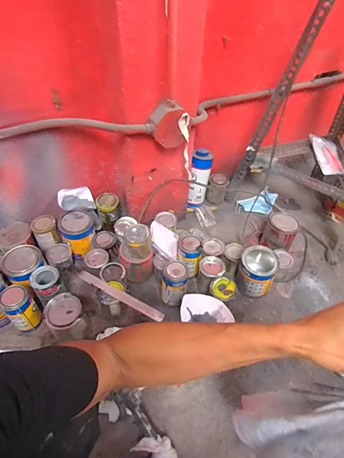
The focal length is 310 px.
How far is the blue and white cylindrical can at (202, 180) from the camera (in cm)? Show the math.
Opposite edges: (204, 148), (192, 208)
Real size ≈ 22.1 cm
Apparent size = √((204 − 192)² + (208 − 148)²) = 61 px
Depth = focal length × real size / apparent size = 310 × 22.1 / 61 = 112.3 cm
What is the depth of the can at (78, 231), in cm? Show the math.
Opposite edges: (78, 210), (78, 258)
Real size ≈ 15.0 cm
Apparent size = 258 − 210 = 48 px
Depth = focal length × real size / apparent size = 310 × 15.0 / 48 = 96.9 cm
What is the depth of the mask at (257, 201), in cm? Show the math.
Opposite edges: (236, 201), (274, 204)
Real size ≈ 14.4 cm
Apparent size = √((274 − 236)² + (204 − 201)²) = 38 px
Depth = focal length × real size / apparent size = 310 × 14.4 / 38 = 117.5 cm
